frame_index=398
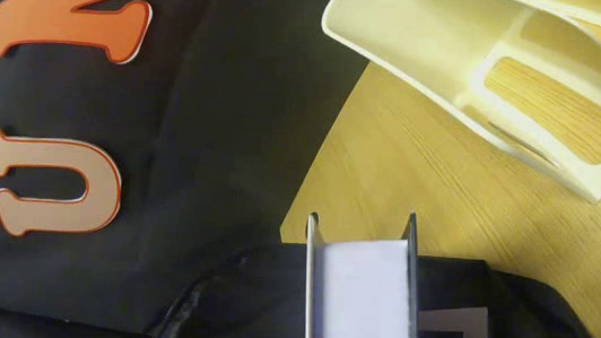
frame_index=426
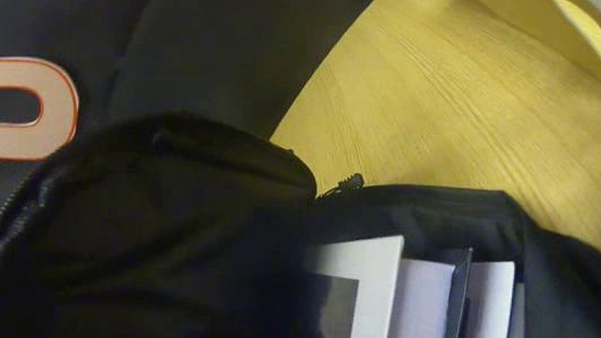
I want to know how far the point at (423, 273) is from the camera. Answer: Approximately 10.5 centimeters.
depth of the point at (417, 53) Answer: Approximately 34.5 centimeters.
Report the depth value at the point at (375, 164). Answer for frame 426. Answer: Approximately 34.0 centimeters.
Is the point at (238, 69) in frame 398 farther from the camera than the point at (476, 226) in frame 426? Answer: Yes.
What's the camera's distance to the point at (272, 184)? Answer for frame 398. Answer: Approximately 78.4 centimeters.
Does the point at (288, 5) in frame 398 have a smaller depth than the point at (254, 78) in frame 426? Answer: Yes.
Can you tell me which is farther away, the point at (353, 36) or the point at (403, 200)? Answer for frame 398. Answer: The point at (403, 200).
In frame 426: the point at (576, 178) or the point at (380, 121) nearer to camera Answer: The point at (576, 178).
